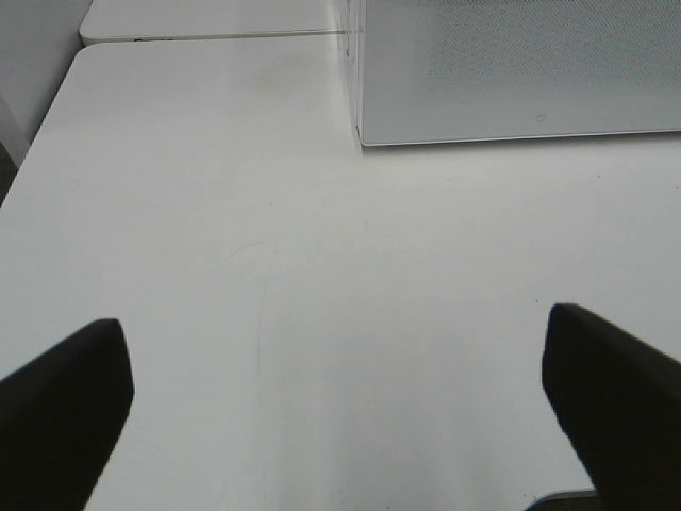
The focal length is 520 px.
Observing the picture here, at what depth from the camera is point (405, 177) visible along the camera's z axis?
0.52 metres

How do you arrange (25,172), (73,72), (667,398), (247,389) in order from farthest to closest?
1. (73,72)
2. (25,172)
3. (247,389)
4. (667,398)

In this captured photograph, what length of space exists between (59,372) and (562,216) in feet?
1.51

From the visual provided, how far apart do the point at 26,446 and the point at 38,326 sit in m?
0.38

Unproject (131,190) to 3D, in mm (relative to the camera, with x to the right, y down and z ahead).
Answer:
(-202, -41, 514)

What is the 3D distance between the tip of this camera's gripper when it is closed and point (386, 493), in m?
0.25

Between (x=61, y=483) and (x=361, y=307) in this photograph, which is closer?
(x=61, y=483)

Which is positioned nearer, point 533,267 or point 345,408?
point 345,408

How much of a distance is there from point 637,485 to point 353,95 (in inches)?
18.94

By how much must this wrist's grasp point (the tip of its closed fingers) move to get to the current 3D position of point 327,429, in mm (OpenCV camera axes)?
(-8, 101, 235)

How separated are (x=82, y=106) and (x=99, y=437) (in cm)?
58.5

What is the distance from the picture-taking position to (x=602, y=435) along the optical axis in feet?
0.33

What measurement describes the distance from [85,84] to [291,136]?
0.27 m

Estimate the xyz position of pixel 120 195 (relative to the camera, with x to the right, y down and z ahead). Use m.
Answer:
(-0.210, -0.036, 0.510)

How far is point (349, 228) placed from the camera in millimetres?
475

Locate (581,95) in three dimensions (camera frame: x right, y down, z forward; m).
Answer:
(0.229, -0.129, 0.499)

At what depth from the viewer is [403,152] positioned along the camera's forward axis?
0.54 meters

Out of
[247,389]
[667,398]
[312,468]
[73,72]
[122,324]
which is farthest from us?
[73,72]

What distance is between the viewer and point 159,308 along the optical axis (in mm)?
423

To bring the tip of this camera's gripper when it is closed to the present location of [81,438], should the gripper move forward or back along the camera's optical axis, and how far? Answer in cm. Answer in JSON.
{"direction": "back", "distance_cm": 2.0}

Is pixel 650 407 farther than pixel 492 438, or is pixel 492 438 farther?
pixel 492 438

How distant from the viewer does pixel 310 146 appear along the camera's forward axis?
1.812 feet

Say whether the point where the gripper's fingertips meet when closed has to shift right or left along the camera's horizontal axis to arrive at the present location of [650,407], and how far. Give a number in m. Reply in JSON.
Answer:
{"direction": "right", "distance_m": 0.051}

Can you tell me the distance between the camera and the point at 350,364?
0.39 meters

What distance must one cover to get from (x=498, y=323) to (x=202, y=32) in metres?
0.55

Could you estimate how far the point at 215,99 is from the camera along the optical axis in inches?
24.04

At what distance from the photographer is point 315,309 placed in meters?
0.42
